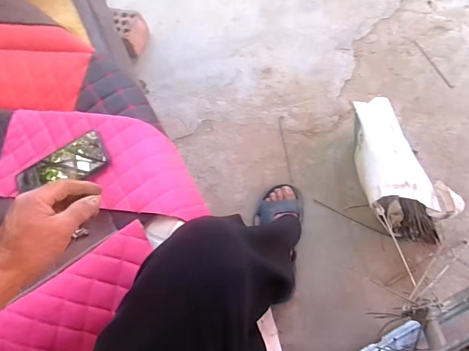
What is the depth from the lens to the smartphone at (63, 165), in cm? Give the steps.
Opposite edges: (20, 192), (103, 143)
True size across the line of sight ≈ 16.3 cm
Size in the image = √((103 − 20)² + (192 − 143)²) = 96 px
Focal length ≈ 340 px
Depth = focal length × true size / size in the image = 340 × 16.3 / 96 = 57.7 cm
